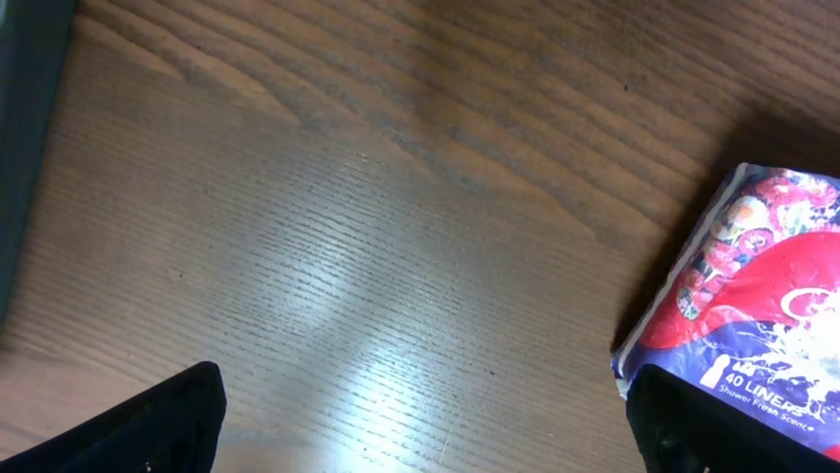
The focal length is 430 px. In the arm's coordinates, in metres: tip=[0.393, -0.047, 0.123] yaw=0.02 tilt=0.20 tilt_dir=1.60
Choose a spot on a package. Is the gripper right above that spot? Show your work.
Package: pixel (736, 329)
Where the gripper would land: (421, 236)
Gap right in the image ≈ 0.133 m
Gap up in the image ≈ -0.024 m
Image right, in the arm's axes = (cos(yaw), sin(yaw)) = (cos(0.02), sin(0.02)) = (1.000, 0.020)
Image up, in the arm's axes = (-sin(yaw), cos(yaw)) = (-0.020, 1.000)
Move = gap right · image right + gap up · image up = 0.133 · (1.000, 0.020) + (-0.024) · (-0.020, 1.000) = (0.133, -0.021) m
Target = tip + move = (0.393, -0.047) + (0.133, -0.021) = (0.526, -0.068) m
Distance to move = √(0.133² + (-0.021)²) = 0.135 m
Lined up (within 0.02 m)? 0.135 ≥ 0.02, so no
